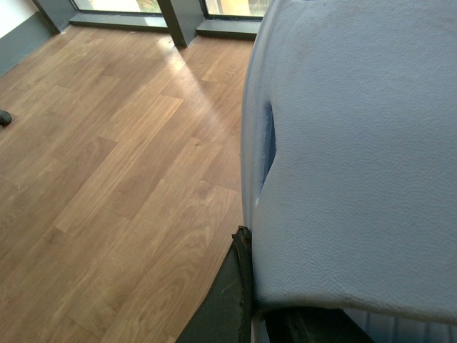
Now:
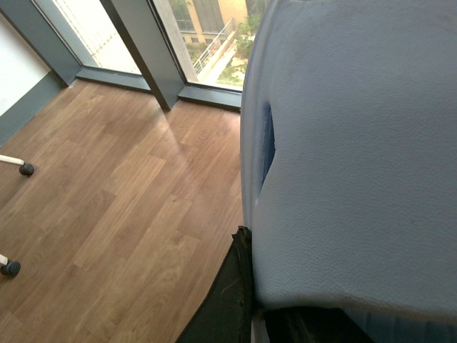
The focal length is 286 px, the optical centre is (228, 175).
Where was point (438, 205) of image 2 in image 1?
on the gripper
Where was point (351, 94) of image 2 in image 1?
moved
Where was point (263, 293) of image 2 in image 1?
on the gripper
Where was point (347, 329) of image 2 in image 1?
on the gripper
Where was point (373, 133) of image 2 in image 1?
moved
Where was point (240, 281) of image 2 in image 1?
on the gripper
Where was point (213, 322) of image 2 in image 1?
on the gripper
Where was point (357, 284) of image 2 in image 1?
on the gripper
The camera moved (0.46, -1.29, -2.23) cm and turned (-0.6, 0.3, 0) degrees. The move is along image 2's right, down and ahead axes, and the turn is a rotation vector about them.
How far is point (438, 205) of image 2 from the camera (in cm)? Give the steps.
Same point in image 1: it moves with the camera, so can't triangulate
Depth by eye: about 5.8 cm
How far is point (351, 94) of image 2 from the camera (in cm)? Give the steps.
Same point in image 1: it moved, so can't triangulate
Depth by eye: about 6.5 cm
